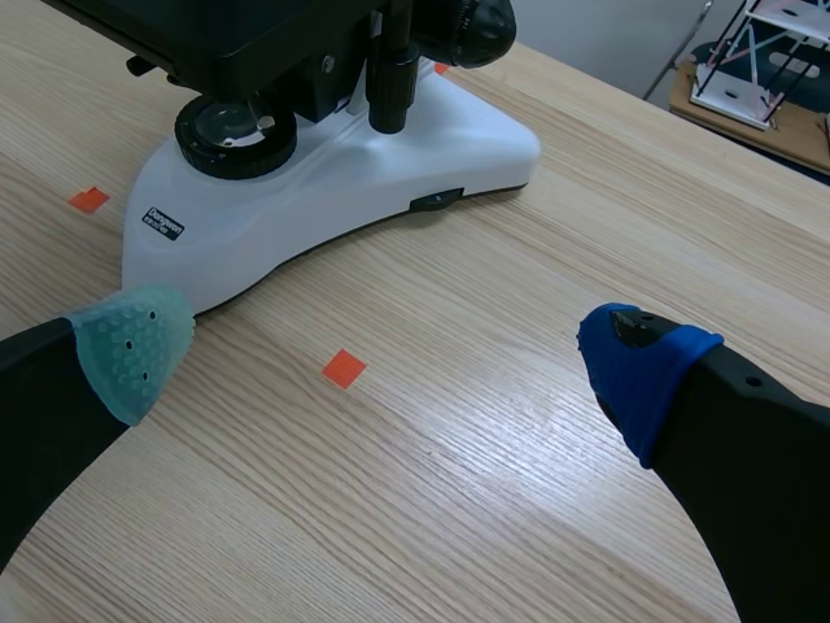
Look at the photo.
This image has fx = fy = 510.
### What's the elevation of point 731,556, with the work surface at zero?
It's 20.3 cm up.

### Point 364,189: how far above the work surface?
It's 4.6 cm up.

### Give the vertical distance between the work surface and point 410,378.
It's 0.0 cm up.

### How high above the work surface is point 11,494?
It's 19.4 cm up.

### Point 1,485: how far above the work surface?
It's 19.7 cm up.

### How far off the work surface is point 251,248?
It's 4.6 cm up.

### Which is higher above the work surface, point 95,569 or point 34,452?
It's point 34,452.

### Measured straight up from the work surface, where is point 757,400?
Its height is 21.9 cm.

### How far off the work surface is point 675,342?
It's 20.9 cm up.

